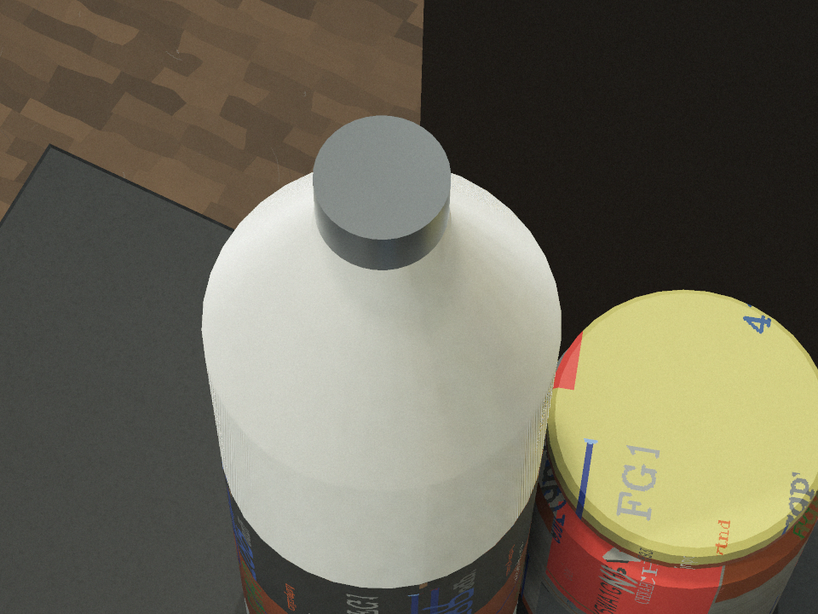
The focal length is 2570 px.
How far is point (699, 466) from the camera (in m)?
0.72
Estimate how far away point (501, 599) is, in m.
0.75
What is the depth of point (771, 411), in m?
0.72
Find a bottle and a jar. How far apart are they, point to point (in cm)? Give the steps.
Bottle: pixel (381, 384), depth ≈ 58.9 cm
Jar: pixel (675, 463), depth ≈ 71.9 cm
Difference in the image plane ≈ 8.5 cm
Depth difference = 71.9 − 58.9 = 13.0 cm
Distance = √(difference in the image plane² + depth difference²) = √(8.5² + 13.0²) = 15.5 cm
